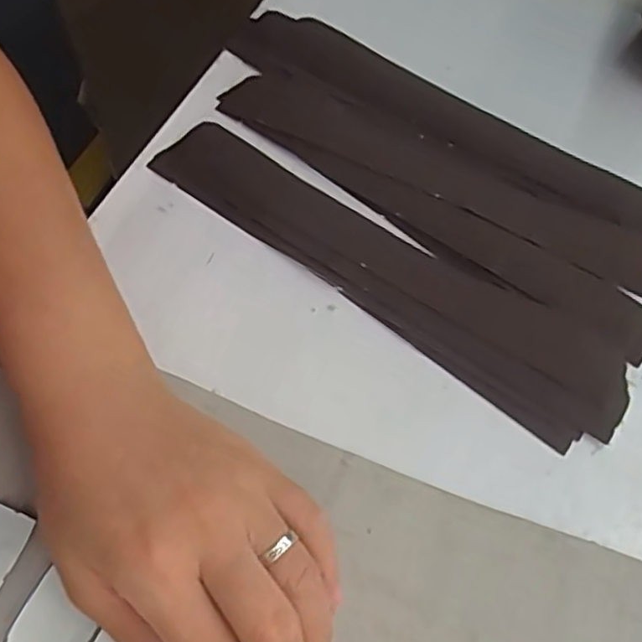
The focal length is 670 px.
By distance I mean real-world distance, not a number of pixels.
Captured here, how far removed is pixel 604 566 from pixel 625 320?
122 mm

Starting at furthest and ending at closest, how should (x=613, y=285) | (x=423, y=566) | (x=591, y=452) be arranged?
(x=613, y=285), (x=591, y=452), (x=423, y=566)

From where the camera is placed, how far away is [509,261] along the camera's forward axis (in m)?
0.341

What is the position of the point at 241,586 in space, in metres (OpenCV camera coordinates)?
(-0.024, 0.082, 0.210)

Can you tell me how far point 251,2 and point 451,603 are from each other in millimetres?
723

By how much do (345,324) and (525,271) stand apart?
0.097 m

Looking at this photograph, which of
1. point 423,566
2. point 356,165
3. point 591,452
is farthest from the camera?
point 356,165

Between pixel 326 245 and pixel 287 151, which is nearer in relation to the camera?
pixel 326 245

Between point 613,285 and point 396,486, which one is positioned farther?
point 613,285

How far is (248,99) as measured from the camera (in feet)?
1.319

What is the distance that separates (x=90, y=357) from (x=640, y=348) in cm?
24.9

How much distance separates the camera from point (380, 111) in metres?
0.401

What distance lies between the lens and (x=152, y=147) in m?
0.379

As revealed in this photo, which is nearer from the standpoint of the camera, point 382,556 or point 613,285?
point 382,556

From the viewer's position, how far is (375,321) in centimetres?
32.5

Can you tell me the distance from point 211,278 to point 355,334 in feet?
0.261

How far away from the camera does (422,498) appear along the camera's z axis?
0.911 feet

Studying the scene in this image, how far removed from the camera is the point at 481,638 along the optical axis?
0.813 ft

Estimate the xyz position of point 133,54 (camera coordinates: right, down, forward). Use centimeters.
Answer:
(-25.6, -36.6, 94.1)

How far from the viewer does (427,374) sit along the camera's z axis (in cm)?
31.2

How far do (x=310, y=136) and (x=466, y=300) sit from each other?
5.38 inches

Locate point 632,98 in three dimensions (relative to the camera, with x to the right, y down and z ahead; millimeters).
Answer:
(213, -152, 445)

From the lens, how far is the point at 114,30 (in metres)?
0.936
